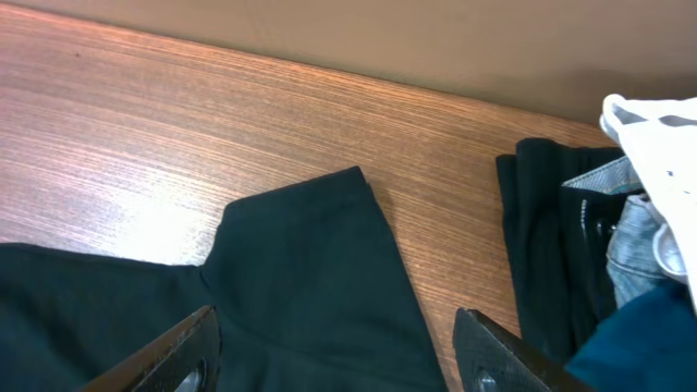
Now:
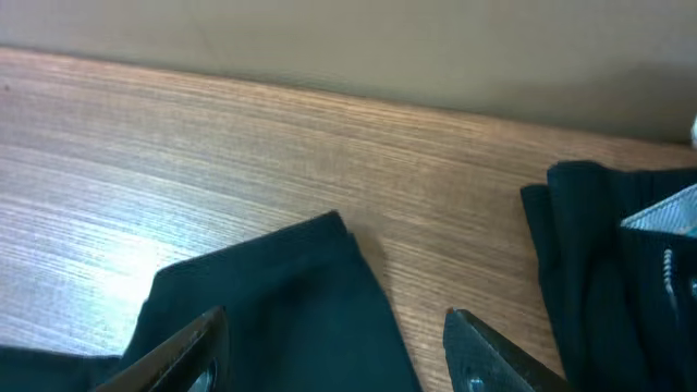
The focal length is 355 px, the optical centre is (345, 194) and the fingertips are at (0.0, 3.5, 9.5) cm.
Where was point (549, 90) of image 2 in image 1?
[523, 83]
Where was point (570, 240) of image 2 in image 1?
[525, 194]
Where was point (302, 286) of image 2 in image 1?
[333, 221]
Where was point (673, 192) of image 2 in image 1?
[602, 164]
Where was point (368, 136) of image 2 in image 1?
[382, 111]
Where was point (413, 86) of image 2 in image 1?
[419, 73]
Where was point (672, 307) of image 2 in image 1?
[584, 239]
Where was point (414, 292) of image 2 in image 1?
[412, 229]
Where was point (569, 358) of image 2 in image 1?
[516, 276]
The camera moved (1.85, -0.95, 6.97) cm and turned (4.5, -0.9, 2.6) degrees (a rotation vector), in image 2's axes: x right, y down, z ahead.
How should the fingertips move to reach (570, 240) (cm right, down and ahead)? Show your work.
Same point in image 1: (525, 194)
Lens distortion: small
With the camera's turn undone = (525, 194) rotated by (-4.5, 0.9, -2.6) degrees = (533, 214)
Parallax in x = 533 - 570 = -37 px
Pixels from centre = 533 - 345 = 188 px
Depth = (focal length * move right - pixels from centre * move ahead) / parallax = (355 * 1.85 - 188 * 6.97) / (-37) = (656.75 - 1310.36) / (-37) = -653.61 / (-37) = 17.7 cm
Right of the camera = (x - centre x) * depth / focal length = (570 - 345) * 17.7 / 355 = 11.2 cm
Down from the camera = (y - centre y) * depth / focal length = (240 - 194) * 17.7 / 355 = 2.3 cm
From the fingertips = (right, down, depth) - fingertips = (11.2, 2.3, 17.7) - (0.0, 3.5, 9.5) = (11.2, -1.2, 8.2) cm
Would closing now pinch that exact spot? no
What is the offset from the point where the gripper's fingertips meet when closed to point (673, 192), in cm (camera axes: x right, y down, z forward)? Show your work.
Same point in image 1: (602, 164)
Lens distortion: small
With the camera's turn undone = (602, 164) rotated by (-4.5, 0.9, -2.6) degrees = (608, 180)
Parallax in x = 608 - 673 = -65 px
Pixels from centre = 608 - 345 = 263 px
Depth = (focal length * move right - pixels from centre * move ahead) / parallax = (355 * 1.85 - 263 * 6.97) / (-65) = (656.75 - 1833.11) / (-65) = -1176.36 / (-65) = 18.1 cm
Right of the camera ≈ 17.0 cm
Down from the camera ≈ -0.1 cm
From the fingertips = (right, down, depth) - fingertips = (17.0, -0.1, 18.1) - (0.0, 3.5, 9.5) = (17.0, -3.6, 8.6) cm
Would closing now pinch that exact spot? no
